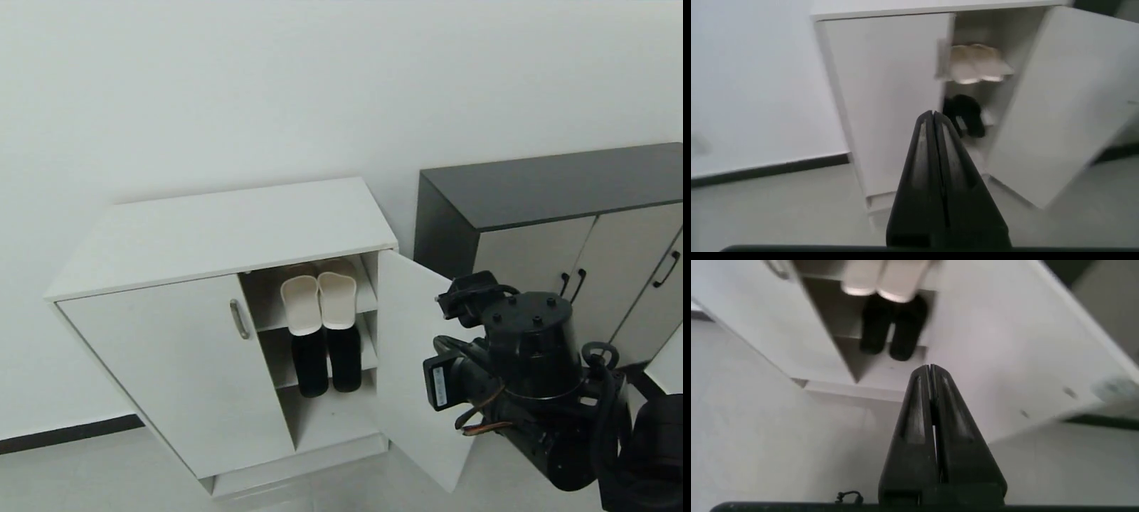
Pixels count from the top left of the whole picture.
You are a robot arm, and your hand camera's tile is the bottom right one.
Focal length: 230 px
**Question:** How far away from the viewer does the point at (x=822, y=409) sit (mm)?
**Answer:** about 1109mm

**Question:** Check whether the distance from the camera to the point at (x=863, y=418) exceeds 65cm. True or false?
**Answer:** true

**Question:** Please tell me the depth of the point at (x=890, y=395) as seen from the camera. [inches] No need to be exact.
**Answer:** about 42in

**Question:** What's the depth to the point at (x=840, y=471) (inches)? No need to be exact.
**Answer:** about 40in

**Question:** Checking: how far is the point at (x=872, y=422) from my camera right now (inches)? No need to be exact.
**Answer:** about 43in

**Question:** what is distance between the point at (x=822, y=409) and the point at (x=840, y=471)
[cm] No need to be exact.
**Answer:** about 31cm

